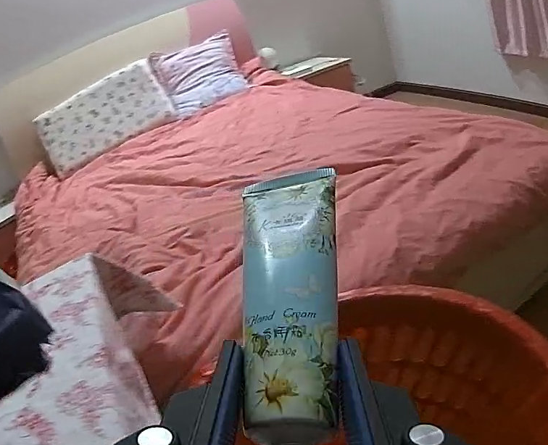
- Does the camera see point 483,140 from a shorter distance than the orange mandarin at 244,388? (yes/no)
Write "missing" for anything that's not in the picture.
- missing
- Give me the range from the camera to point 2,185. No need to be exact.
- 214 cm
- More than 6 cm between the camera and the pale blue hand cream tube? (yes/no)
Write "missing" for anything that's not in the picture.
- yes
